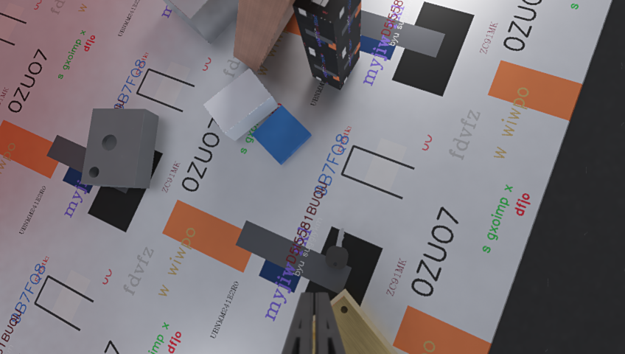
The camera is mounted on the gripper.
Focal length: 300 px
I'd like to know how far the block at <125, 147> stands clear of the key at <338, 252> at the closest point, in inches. ~8.7 in
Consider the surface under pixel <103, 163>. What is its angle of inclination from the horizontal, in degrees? ~0°
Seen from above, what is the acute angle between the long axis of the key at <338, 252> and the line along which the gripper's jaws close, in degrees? ~78°
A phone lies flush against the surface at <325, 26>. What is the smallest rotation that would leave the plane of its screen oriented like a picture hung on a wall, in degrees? ~0°
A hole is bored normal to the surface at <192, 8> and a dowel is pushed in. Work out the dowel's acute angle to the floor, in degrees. ~89°
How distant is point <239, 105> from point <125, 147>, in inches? ~5.5 in
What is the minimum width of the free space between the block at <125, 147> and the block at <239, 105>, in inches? ~2.9 in
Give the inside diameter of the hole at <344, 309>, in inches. ~0.3 in
